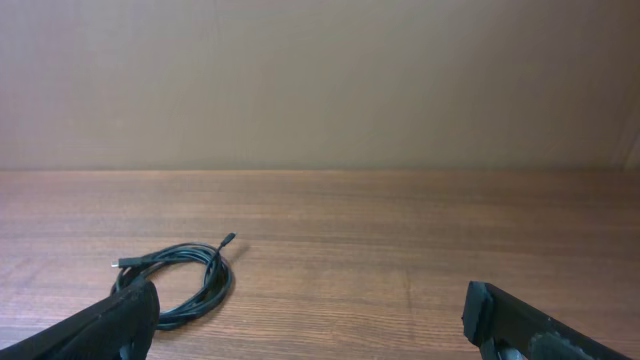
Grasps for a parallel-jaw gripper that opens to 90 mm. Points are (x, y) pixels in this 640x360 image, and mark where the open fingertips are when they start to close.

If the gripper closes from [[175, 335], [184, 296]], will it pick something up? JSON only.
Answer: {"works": true}

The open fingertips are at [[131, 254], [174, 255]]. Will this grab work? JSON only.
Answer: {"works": false, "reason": "slips"}

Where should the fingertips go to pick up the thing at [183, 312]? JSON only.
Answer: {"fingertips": [[186, 266], [199, 240]]}

